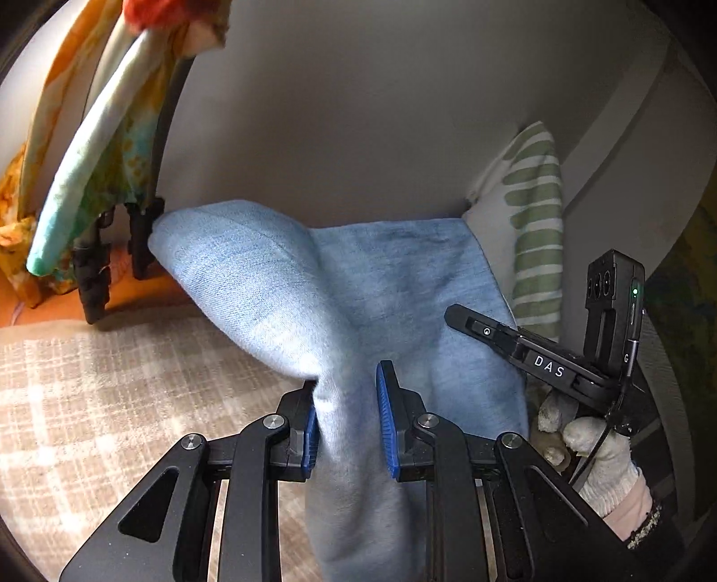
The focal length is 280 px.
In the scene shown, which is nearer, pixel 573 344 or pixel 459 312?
pixel 459 312

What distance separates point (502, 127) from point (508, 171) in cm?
8.2

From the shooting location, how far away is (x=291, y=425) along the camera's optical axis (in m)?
0.077

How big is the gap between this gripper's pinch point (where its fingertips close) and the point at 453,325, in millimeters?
82

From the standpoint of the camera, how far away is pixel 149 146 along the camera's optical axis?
0.278 feet

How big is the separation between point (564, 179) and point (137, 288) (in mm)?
1109

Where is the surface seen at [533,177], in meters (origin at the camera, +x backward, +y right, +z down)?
(-0.369, 0.304, -0.214)

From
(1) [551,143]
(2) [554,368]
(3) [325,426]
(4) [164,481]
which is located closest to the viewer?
(4) [164,481]

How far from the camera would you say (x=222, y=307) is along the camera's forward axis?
0.308 feet

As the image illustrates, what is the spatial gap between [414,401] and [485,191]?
46.4 centimetres

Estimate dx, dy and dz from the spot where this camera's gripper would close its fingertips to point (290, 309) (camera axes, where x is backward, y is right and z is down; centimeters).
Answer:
(3.8, -2.2, -3.2)

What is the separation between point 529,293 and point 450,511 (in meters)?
0.472

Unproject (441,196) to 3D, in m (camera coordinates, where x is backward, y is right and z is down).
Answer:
(-0.412, 0.138, -0.169)

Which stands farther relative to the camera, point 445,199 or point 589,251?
point 589,251

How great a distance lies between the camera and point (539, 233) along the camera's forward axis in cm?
38.8

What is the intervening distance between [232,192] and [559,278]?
1.618ft

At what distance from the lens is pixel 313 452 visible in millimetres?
72

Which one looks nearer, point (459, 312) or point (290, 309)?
point (290, 309)

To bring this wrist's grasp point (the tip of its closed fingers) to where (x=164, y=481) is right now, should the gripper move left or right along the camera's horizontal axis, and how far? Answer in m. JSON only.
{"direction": "left", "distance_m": 0.049}

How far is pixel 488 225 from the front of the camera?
431 mm

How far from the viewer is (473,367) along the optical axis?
0.171m

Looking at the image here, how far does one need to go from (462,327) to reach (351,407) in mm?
114

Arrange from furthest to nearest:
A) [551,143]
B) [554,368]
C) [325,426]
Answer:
[551,143]
[554,368]
[325,426]

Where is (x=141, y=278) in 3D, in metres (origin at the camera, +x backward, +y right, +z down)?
(-0.159, -0.158, -0.017)

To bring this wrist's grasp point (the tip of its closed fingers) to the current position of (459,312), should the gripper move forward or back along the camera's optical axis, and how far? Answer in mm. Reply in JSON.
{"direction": "forward", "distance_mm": 45}

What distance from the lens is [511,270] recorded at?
16.82 inches

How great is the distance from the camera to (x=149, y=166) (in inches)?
3.74
